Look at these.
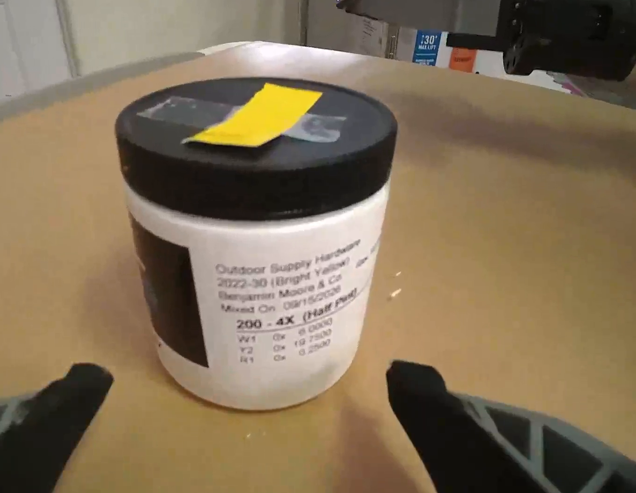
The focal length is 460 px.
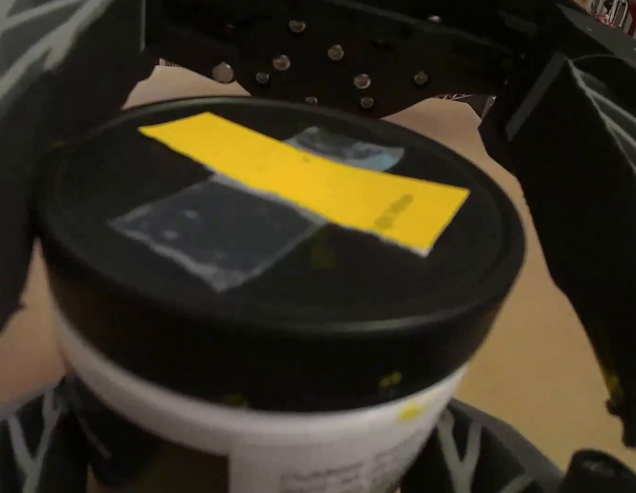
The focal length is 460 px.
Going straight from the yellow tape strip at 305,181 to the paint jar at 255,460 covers 4.2 centimeters.
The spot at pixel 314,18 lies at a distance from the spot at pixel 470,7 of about 4.2 centimeters.
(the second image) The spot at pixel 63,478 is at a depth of 7.5 centimeters.
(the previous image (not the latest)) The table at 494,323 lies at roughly 17.8 centimeters from the camera.
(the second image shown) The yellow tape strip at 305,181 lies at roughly 7.2 centimeters from the camera.
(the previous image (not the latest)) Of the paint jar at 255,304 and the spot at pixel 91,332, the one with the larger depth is the spot at pixel 91,332.
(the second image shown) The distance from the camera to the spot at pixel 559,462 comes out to 12.9 centimeters.
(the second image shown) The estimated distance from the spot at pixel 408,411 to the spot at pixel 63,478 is 6.5 centimeters.
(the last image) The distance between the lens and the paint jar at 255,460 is 5.9 centimeters.
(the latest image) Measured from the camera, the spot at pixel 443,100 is 43.7 centimeters away.
